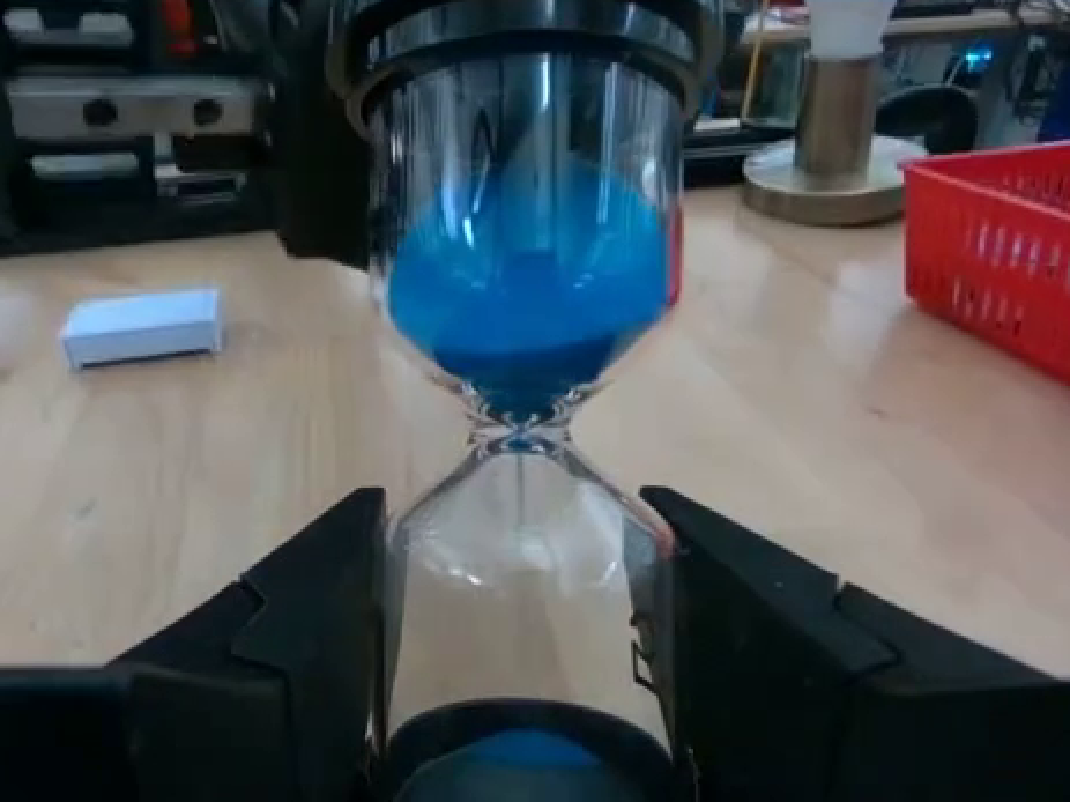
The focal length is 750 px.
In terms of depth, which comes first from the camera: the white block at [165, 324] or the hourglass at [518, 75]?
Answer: hourglass
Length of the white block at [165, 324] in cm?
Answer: 6.2
